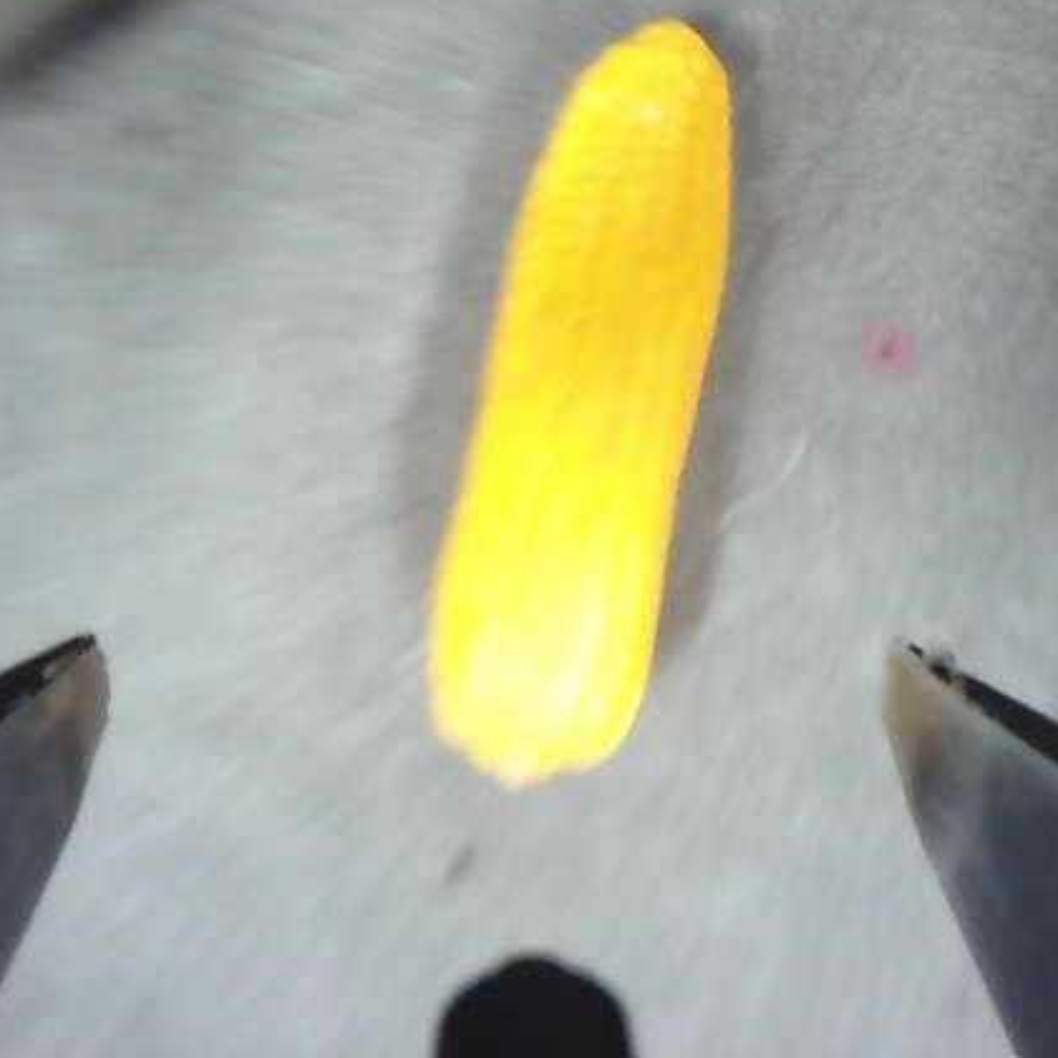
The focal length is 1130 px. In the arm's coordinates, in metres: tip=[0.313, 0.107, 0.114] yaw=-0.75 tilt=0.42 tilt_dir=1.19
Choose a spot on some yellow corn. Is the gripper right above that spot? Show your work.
Yellow corn: pixel (545, 603)
Where the gripper would land: (573, 606)
Error right in the picture ≈ -0.006 m
Error up in the picture ≈ 0.000 m
Picture right, in the arm's axes = (cos(yaw), sin(yaw)) = (cos(-0.75), sin(-0.75)) = (0.732, -0.682)
Picture up, in the arm's axes = (-sin(yaw), cos(yaw)) = (0.682, 0.732)
Move = error right × picture right + error up × picture up = -0.006 × (0.732, -0.682) + 0.000 × (0.682, 0.732) = (-0.004, 0.004) m
New position = tip + move = (0.313, 0.107) + (-0.004, 0.004) = (0.309, 0.111) m
Length of the move = √((-0.004)² + 0.004²) = 0.006 m
Lined up (within 0.02 m)? 0.006 < 0.02, so yes
